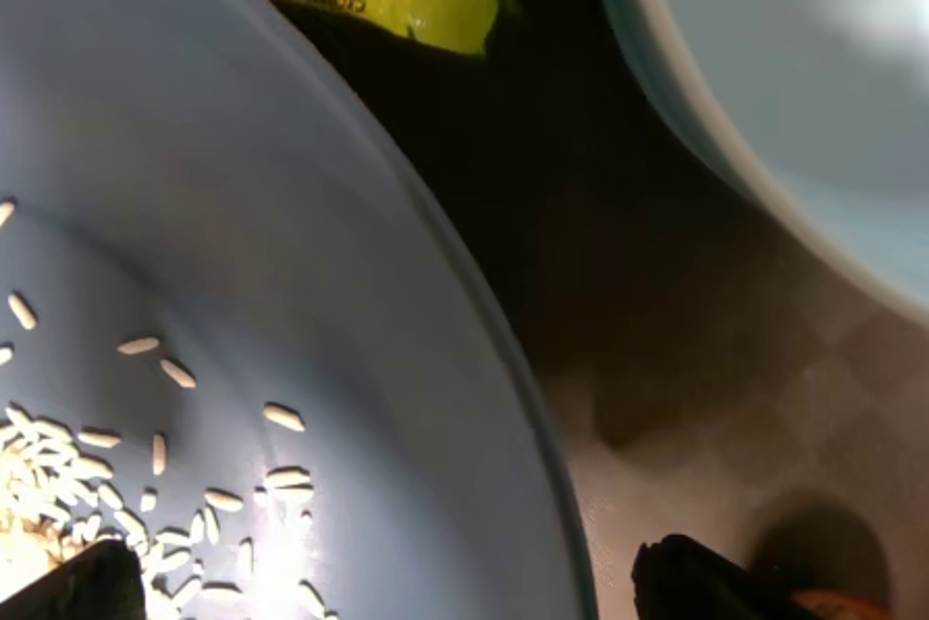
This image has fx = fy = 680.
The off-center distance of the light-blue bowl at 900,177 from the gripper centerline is 8 centimetres right.
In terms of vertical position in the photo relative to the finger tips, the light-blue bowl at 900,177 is further up.
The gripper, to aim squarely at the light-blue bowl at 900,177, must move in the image up.
